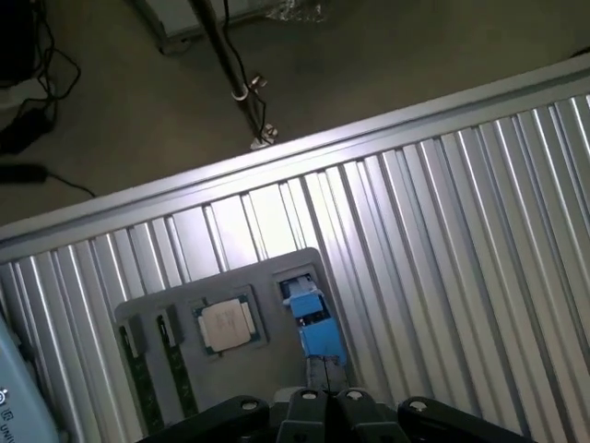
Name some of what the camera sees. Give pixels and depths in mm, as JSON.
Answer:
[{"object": "tray", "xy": [277, 268], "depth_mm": 348}, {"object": "processor chip", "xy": [225, 326], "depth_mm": 331}, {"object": "ribbed tabletop", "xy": [461, 239], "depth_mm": 354}]

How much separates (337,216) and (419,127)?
4.77 inches

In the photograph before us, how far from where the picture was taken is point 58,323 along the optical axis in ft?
1.16

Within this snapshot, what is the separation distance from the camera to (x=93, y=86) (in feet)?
4.02

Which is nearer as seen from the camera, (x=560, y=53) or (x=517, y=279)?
(x=517, y=279)

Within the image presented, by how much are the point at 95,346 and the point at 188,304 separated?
0.346 feet

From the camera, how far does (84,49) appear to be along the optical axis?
4.051 ft

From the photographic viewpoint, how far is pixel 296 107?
1.20 metres

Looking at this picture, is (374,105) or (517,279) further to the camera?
(374,105)

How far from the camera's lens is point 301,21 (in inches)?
47.82

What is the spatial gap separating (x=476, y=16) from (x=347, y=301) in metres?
1.31

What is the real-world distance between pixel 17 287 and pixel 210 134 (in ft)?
3.05

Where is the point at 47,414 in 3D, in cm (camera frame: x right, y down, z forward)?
(-22.1, 16.9, 32.2)

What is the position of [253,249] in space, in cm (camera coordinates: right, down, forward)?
(-4.0, 2.3, 35.5)

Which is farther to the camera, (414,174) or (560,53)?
(560,53)

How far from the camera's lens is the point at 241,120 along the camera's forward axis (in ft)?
3.97

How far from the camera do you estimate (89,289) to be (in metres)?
0.35

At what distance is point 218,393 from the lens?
0.34m
